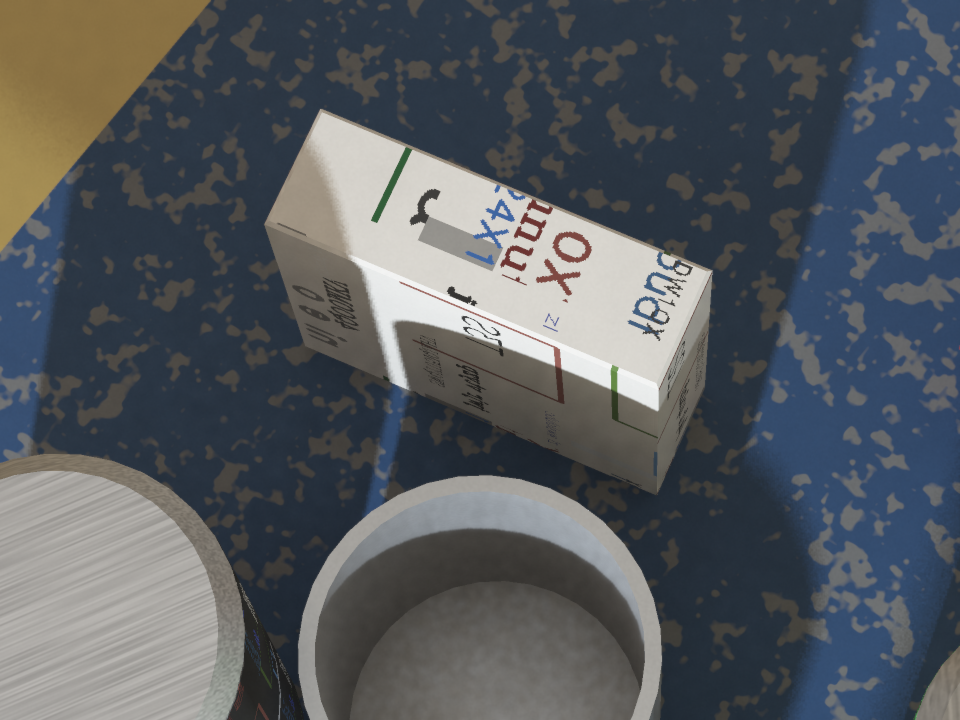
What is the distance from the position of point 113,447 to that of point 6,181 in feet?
3.346

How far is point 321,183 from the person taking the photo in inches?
25.48

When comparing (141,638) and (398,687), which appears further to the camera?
(398,687)

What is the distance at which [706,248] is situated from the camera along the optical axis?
72.8 centimetres

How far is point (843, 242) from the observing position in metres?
0.727

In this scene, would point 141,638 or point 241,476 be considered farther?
point 241,476

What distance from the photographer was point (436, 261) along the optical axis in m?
0.642

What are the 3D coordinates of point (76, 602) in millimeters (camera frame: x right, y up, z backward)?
(-68, -41, -588)

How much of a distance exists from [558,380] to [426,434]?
2.62 inches

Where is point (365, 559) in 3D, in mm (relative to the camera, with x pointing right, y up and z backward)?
(-21, -37, -644)

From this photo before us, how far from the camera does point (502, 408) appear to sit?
0.701m

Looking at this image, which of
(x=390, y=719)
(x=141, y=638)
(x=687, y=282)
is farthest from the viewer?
(x=390, y=719)

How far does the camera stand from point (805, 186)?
28.77 inches

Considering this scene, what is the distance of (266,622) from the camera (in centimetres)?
71.1

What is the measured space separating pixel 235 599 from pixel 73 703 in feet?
0.106

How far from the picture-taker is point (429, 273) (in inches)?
25.25

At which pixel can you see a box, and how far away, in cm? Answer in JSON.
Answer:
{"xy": [492, 300], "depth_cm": 63.9}

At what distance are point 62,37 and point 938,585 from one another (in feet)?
3.607
